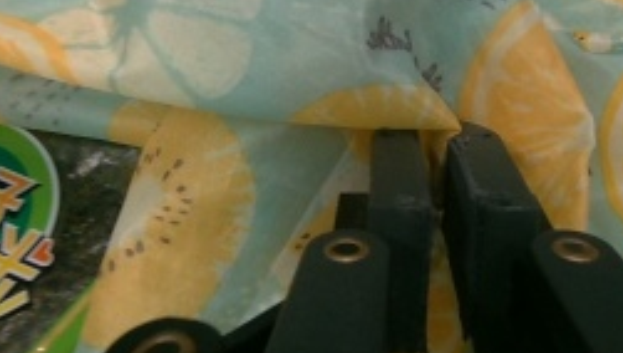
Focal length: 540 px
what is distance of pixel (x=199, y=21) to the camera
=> 8.4 centimetres
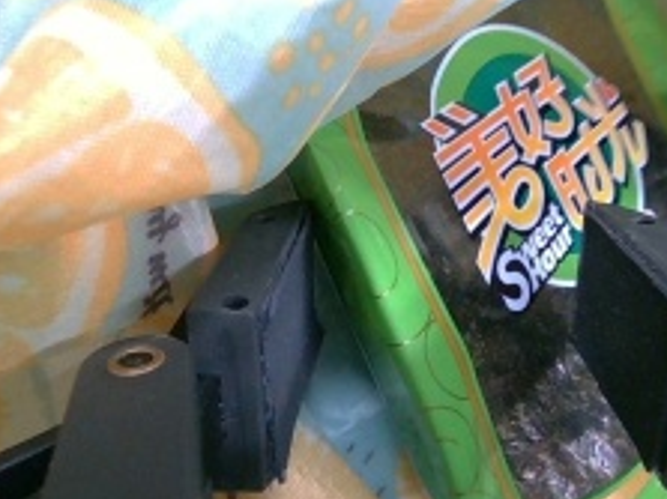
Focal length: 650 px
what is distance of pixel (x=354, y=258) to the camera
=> 9.0 centimetres
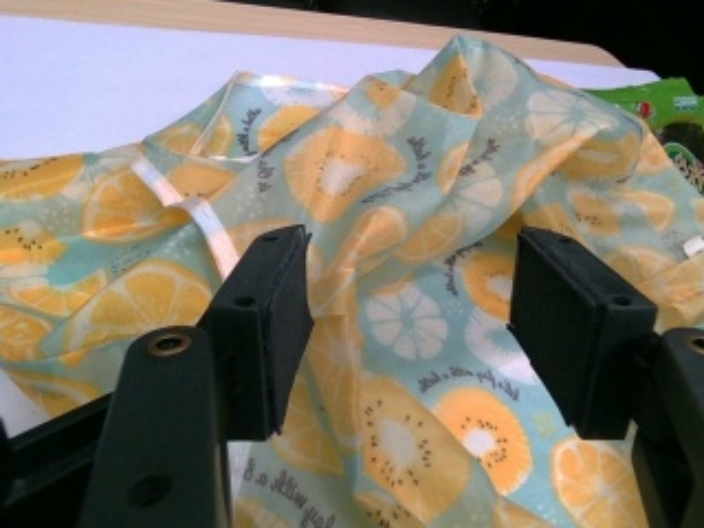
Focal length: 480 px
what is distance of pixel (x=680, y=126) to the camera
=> 30.6 centimetres
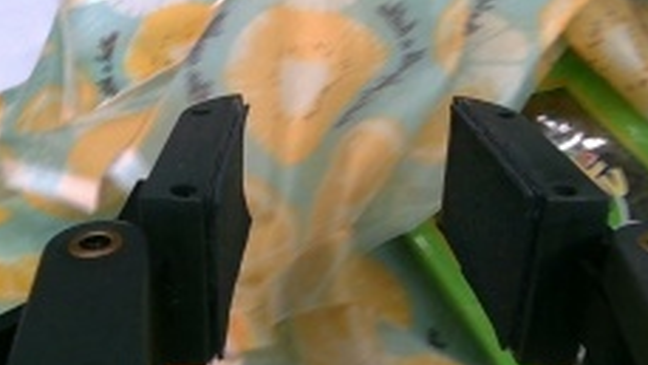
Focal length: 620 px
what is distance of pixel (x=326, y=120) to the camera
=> 15.9 centimetres
